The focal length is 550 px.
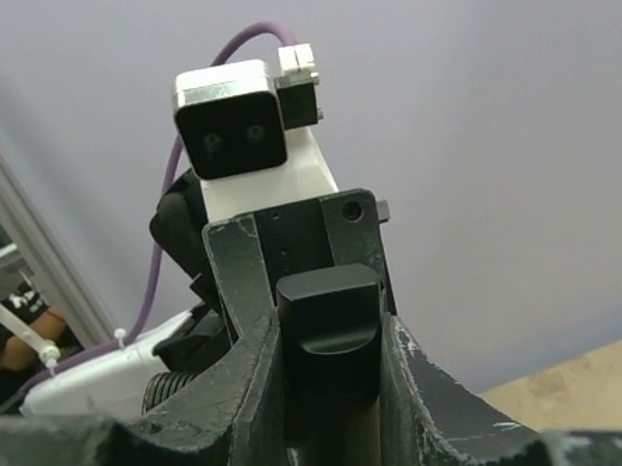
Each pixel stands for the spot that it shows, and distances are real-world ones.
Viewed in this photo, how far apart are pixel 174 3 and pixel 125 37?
66mm

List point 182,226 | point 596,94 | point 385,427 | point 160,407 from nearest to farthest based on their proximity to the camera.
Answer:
point 160,407 < point 385,427 < point 182,226 < point 596,94

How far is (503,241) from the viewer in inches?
26.16

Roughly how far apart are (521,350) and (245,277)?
58.9 centimetres

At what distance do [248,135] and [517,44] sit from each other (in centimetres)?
47.7

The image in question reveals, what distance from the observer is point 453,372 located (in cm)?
71.7

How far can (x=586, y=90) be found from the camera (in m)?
0.610

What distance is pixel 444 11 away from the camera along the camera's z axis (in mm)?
596

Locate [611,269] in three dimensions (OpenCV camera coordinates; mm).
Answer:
(376, 45, 667)

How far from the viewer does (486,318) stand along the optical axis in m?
0.693

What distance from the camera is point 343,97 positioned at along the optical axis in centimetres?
62.7

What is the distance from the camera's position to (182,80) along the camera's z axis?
0.226 m

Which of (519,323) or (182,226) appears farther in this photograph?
(519,323)

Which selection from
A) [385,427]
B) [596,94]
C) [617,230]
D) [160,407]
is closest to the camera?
[160,407]

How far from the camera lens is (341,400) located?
0.131 metres

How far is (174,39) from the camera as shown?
617 millimetres

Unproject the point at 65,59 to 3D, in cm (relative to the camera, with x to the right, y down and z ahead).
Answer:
(-27.1, -19.1, 62.8)

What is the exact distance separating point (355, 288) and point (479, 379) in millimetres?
655

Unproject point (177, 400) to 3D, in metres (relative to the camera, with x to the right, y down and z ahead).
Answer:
(-0.021, 0.027, 0.088)

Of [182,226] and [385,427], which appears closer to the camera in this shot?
[385,427]

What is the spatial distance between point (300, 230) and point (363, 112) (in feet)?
1.403

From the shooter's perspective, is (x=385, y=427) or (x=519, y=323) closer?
(x=385, y=427)

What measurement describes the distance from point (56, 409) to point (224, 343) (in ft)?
0.633
